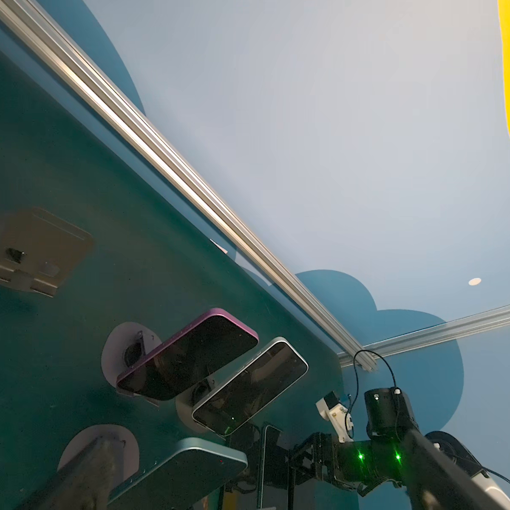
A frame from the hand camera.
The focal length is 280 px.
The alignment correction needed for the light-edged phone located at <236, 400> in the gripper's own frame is 23mm to the left and 182mm down.
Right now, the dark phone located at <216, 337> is 178mm from the gripper tips.
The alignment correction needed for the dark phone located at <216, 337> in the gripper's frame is 36mm to the left and 74mm down.
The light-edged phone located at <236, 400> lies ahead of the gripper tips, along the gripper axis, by 186mm.
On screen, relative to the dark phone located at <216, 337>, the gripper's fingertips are lower.
